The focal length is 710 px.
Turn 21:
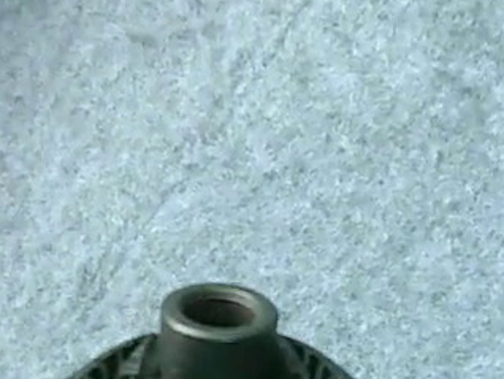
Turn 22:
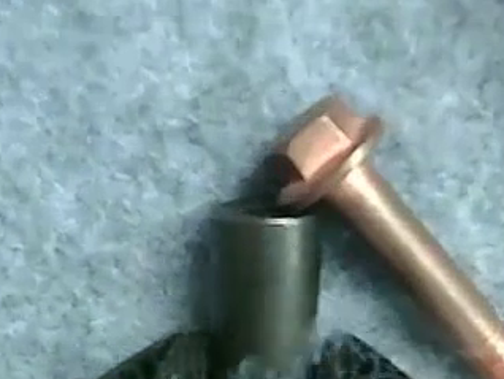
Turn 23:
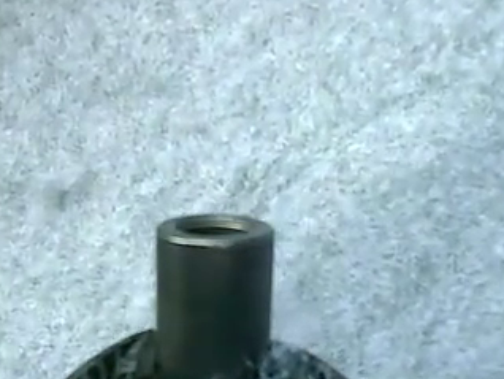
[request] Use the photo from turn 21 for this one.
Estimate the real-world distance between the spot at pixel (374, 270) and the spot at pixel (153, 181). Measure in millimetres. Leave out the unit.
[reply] 86
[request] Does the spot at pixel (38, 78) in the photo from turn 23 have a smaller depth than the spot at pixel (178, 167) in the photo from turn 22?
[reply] no
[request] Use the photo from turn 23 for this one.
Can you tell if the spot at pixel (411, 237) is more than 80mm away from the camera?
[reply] yes
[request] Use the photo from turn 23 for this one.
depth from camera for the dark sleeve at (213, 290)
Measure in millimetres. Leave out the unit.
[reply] 106
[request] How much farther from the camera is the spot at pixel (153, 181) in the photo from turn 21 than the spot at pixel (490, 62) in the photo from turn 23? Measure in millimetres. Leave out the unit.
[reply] 80
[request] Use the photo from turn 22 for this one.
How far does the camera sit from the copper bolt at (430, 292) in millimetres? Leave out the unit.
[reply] 111
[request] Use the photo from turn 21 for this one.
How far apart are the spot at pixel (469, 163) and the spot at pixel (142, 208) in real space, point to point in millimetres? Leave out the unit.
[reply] 113
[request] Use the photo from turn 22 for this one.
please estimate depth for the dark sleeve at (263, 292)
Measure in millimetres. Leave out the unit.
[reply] 105
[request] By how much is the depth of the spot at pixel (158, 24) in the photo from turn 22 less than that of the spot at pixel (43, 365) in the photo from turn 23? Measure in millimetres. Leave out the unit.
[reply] 77
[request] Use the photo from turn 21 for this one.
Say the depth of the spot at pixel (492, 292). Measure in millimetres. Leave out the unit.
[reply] 212
